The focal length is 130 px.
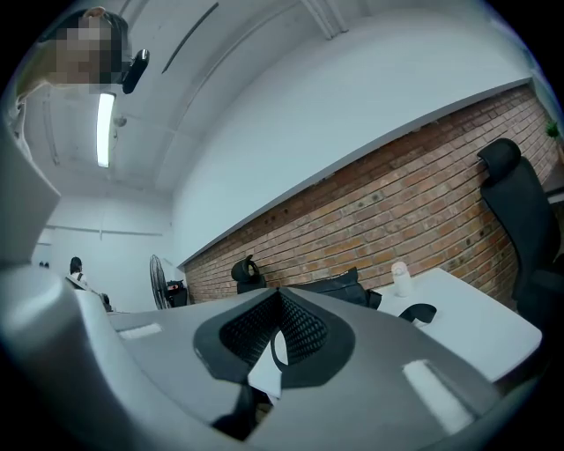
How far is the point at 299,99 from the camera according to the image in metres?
0.740

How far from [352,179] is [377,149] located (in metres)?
0.229

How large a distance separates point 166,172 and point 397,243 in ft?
10.461

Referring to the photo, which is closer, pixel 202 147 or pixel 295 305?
pixel 295 305

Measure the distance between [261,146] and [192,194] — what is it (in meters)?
1.314

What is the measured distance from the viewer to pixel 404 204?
1.675ft

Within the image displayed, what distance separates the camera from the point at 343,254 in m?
0.674

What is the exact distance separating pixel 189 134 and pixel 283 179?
1848mm

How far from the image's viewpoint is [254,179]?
3.006 feet

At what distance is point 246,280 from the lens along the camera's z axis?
825 mm

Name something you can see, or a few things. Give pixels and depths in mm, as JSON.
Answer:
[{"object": "bag", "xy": [339, 288], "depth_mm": 376}]

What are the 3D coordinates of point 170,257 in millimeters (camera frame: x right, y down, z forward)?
(-2098, 668, 2025)

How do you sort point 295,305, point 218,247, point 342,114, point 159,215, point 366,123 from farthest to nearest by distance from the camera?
1. point 159,215
2. point 218,247
3. point 342,114
4. point 366,123
5. point 295,305

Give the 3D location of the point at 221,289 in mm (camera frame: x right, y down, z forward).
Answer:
(-674, 751, 1317)

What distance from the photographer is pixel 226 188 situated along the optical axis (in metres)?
1.111

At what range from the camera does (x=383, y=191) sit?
57.5 centimetres

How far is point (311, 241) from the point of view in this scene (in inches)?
30.95

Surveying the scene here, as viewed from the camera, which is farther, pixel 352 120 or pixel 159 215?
pixel 159 215
